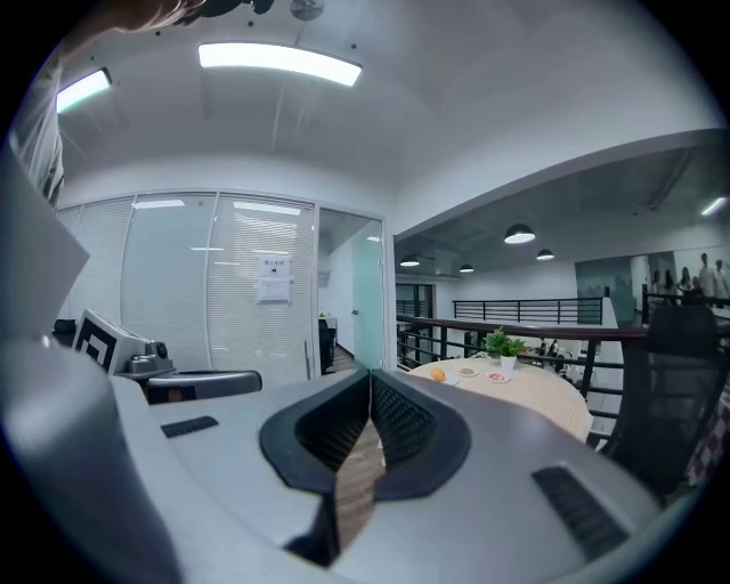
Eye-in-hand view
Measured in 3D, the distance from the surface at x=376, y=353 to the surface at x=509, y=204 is 4618 millimeters.
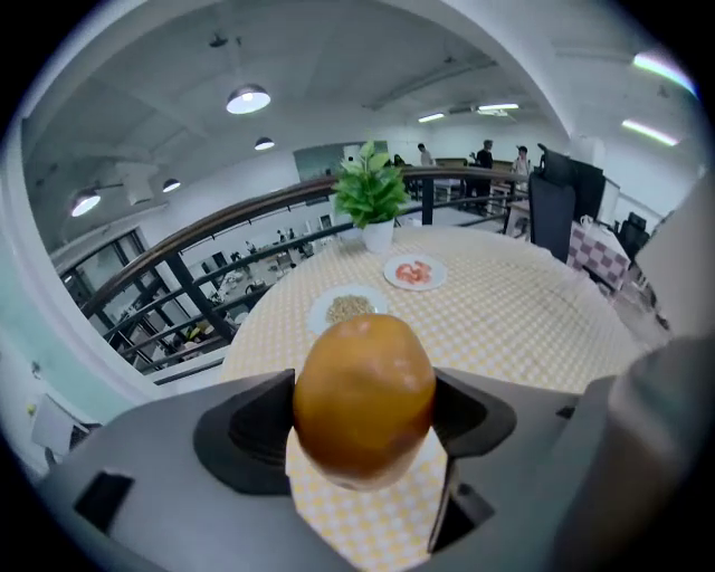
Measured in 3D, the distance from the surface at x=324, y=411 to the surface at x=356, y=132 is 7340 millimeters.
